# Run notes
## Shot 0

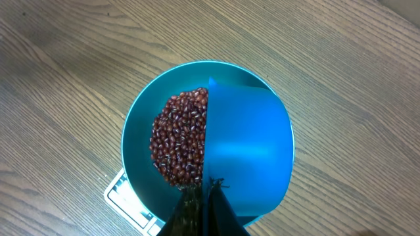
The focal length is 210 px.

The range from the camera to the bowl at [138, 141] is 0.23 meters.
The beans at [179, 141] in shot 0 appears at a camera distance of 0.25 meters.
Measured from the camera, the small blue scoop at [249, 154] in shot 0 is 0.10 meters away.
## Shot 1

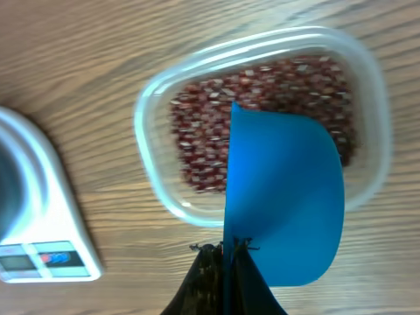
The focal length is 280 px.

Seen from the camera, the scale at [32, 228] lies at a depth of 0.33 meters.
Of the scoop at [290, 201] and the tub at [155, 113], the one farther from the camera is the tub.
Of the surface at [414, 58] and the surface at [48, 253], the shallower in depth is the surface at [414, 58].
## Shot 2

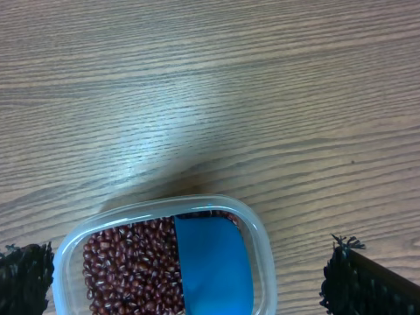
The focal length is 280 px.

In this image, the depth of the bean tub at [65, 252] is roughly 0.19 meters.
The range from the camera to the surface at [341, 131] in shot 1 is 0.20 meters.
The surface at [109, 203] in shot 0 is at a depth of 0.29 meters.
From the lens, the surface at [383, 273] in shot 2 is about 0.08 meters away.
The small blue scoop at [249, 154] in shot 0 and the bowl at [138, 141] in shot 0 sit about 0.16 meters from each other.
